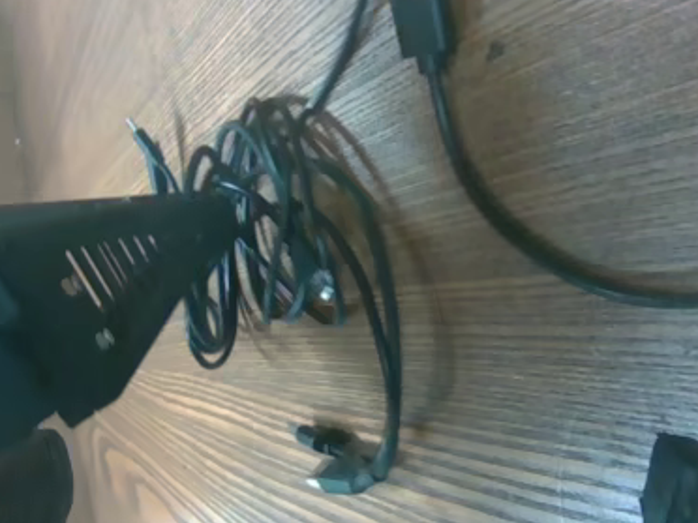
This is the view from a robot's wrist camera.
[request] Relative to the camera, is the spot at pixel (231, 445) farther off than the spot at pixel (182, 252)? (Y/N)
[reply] Y
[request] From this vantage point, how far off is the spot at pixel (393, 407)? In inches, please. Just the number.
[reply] 8.0
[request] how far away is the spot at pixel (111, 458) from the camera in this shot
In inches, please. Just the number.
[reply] 26.3
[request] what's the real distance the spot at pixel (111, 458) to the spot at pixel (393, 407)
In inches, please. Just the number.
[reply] 22.2
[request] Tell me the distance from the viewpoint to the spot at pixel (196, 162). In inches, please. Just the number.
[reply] 11.8
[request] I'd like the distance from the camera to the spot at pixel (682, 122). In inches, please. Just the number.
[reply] 4.4
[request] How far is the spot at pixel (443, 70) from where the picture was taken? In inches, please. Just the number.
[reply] 6.3
